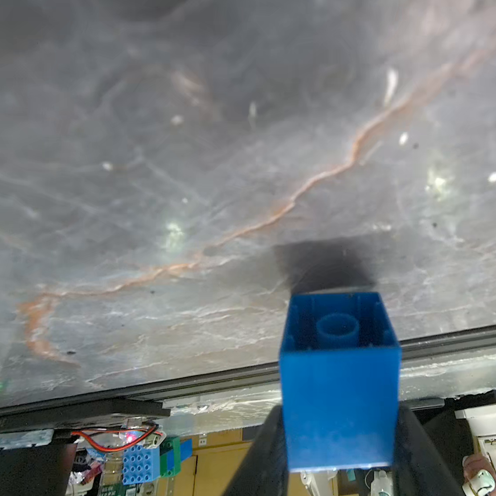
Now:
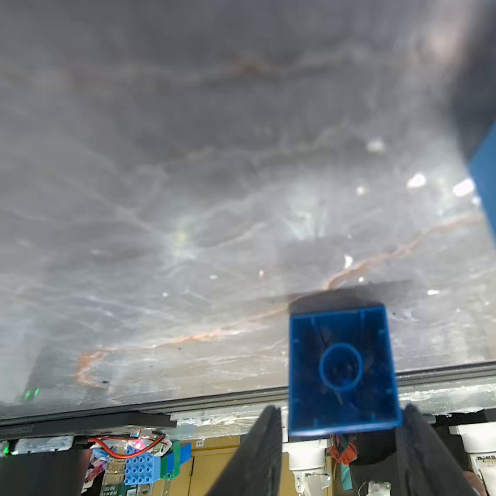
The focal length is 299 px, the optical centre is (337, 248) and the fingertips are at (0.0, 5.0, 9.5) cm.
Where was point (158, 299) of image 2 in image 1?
[101, 181]
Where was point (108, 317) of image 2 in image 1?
[33, 223]
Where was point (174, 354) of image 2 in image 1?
[148, 303]
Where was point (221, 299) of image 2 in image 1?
[196, 182]
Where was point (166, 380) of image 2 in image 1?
[146, 350]
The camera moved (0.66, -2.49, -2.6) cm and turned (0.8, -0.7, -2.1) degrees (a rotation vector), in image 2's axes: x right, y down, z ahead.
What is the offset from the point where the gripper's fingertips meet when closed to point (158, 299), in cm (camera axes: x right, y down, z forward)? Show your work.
Match in image 1: (101, 181)
Lens distortion: small
Without the rotation = (101, 181) rotated by (-0.8, 0.7, 2.1) degrees = (110, 178)
Shift in y = 178 − 299 = -121 px
Pixels from centre = 178 − 248 = -70 px
Depth = (focal length × move down − pixels from centre × move ahead) / shift = (299 × (-2.49) − (-70) × (-2.6)) / (-121) = (-744.51 − 182) / (-121) = -926.51 / (-121) = 7.7 cm
Right of the camera = (x − centre x) × depth / focal length = (158 − 337) × 7.7 / 299 = -4.6 cm
Down from the camera = (y − centre y) × depth / focal length = (299 − 248) × 7.7 / 299 = 1.3 cm
Offset = (right, down, depth) − fingertips = (-4.6, 1.3, 7.7) − (0.0, 5.0, 9.5) = (-4.6, -3.7, -1.8) cm
Between the fingers? no
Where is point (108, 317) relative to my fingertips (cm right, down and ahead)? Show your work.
Match in image 1: (33, 223)
Lens distortion: small
Without the rotation = (33, 223) rotated by (-0.8, 0.7, 2.1) degrees = (42, 217)
Shift in y = 217 − 317 = -100 px
Pixels from centre = 217 − 248 = -31 px
Depth = (focal length × move down − pixels from centre × move ahead) / shift = (299 × (-2.49) − (-31) × (-2.6)) / (-100) = (-744.51 − 80.6) / (-100) = -825.11 / (-100) = 8.3 cm
Right of the camera = (x − centre x) × depth / focal length = (108 − 337) × 8.3 / 299 = -6.4 cm
Down from the camera = (y − centre y) × depth / focal length = (317 − 248) × 8.3 / 299 = 1.9 cm
Offset = (right, down, depth) − fingertips = (-6.4, 1.9, 8.3) − (0.0, 5.0, 9.5) = (-6.4, -3.1, -1.2) cm
Between the fingers? no
